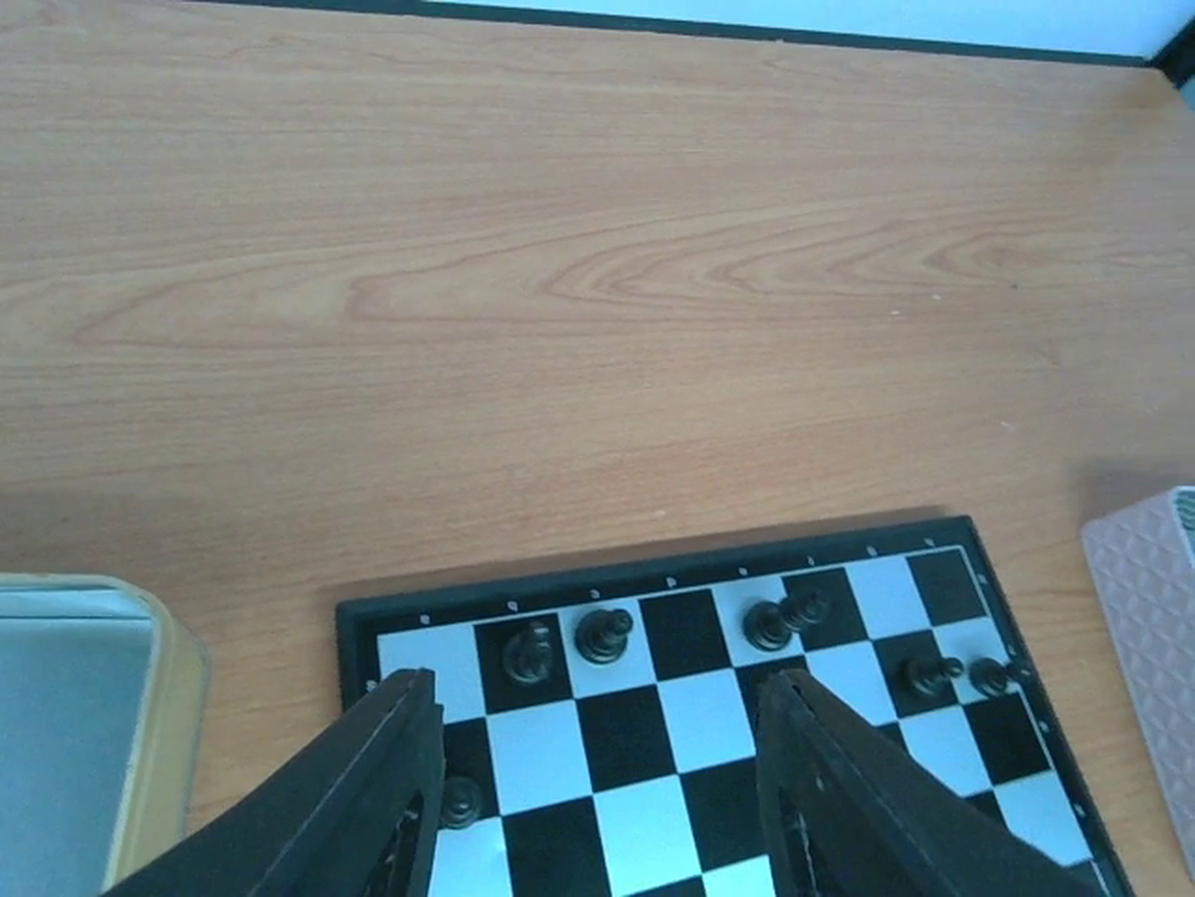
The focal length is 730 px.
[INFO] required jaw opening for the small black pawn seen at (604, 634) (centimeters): 1.9
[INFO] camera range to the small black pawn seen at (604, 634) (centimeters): 26.1
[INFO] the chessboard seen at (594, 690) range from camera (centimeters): 26.1
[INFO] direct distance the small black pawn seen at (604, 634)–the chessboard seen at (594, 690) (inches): 0.8
